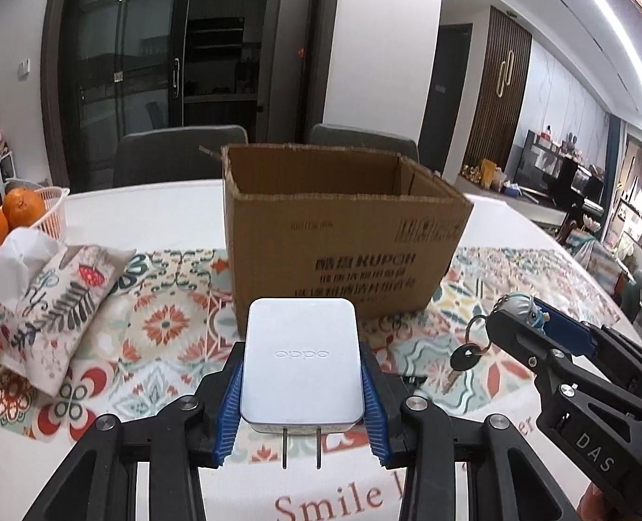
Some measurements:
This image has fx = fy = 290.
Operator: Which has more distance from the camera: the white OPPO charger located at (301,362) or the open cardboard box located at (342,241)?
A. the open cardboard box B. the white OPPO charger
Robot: A. the open cardboard box
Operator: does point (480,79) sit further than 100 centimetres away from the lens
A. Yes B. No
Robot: A. Yes
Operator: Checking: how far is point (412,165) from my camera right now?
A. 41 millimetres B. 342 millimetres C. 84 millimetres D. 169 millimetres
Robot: B. 342 millimetres
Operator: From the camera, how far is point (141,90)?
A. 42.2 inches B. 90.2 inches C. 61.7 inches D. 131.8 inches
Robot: A. 42.2 inches
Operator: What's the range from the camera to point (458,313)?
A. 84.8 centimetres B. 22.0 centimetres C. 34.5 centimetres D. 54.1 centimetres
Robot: C. 34.5 centimetres
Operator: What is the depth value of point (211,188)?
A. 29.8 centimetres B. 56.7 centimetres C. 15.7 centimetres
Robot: B. 56.7 centimetres
